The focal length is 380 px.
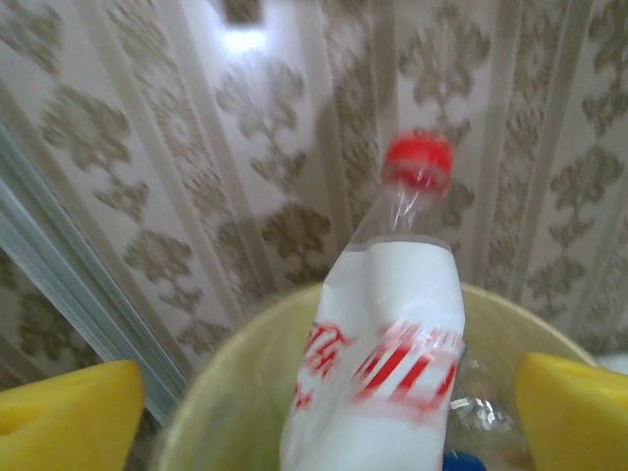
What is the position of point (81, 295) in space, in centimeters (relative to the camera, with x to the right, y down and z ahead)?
(-22.6, 5.7, 36.4)

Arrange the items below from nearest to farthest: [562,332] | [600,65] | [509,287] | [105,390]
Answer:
[105,390] → [600,65] → [509,287] → [562,332]

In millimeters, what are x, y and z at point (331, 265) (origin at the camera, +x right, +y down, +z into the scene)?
(15, 31, 409)

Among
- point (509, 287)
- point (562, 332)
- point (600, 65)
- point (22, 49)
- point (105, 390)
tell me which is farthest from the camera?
point (562, 332)

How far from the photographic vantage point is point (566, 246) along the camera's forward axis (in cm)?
41.5

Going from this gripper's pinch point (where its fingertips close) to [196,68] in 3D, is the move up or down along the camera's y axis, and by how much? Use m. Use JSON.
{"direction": "up", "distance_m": 0.158}

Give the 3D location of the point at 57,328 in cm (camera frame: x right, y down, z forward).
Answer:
(-24.5, 8.7, 35.6)

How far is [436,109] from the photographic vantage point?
31.0 centimetres

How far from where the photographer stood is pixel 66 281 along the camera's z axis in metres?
0.349

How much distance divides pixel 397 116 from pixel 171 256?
25.6cm

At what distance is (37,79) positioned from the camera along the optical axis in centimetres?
27.6

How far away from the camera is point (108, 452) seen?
8.2 cm

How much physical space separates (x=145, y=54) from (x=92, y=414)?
0.266m

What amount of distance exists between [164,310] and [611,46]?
19.00 inches

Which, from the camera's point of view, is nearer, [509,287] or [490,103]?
[490,103]

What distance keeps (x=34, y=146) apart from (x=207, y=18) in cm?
17.7

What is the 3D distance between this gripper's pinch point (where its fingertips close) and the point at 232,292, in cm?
34.6

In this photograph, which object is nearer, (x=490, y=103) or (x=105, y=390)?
(x=105, y=390)

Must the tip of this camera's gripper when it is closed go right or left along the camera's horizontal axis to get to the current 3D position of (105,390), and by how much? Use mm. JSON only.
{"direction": "left", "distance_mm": 47}

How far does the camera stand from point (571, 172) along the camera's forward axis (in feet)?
1.167

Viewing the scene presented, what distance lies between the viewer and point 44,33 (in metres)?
0.258

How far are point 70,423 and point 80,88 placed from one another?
0.287 meters

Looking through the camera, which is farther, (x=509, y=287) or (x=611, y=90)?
(x=509, y=287)

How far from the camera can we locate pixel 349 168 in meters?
0.338

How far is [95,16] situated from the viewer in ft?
0.833

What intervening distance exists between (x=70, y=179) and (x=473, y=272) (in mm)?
412

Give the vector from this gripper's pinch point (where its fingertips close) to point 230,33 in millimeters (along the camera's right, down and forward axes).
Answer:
(-63, -176, 172)
